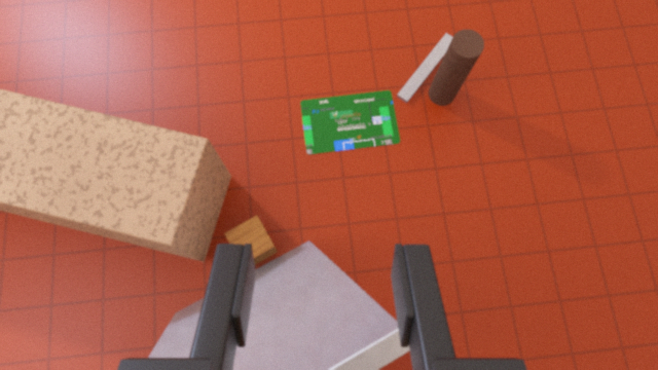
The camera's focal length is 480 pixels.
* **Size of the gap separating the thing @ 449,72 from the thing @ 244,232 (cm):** 19
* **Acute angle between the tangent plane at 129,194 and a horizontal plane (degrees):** 0
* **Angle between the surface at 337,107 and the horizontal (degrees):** 0
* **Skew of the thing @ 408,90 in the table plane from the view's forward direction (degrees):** 35
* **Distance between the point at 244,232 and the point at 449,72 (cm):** 21
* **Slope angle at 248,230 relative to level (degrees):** 0
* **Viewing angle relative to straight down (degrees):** 16
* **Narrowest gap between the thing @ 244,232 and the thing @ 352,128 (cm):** 7
